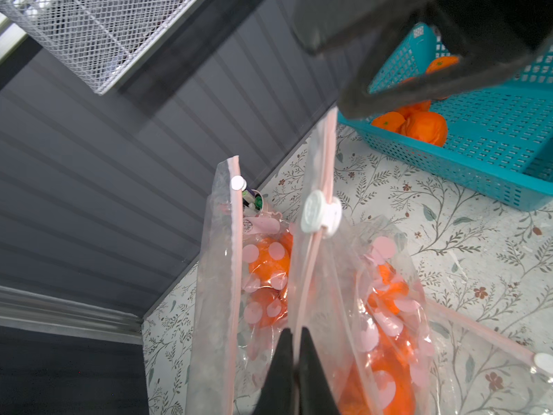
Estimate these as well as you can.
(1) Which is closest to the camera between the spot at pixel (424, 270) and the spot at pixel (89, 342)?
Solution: The spot at pixel (424, 270)
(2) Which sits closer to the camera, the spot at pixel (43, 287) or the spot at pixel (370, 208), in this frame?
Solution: The spot at pixel (370, 208)
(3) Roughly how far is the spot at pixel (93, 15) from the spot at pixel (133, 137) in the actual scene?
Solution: 20.6cm
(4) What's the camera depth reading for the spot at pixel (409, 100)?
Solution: 10.8cm
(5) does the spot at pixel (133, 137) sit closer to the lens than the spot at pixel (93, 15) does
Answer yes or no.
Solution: No
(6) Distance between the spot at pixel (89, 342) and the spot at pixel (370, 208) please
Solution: 66.5cm
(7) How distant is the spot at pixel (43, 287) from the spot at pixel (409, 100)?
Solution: 68.9cm
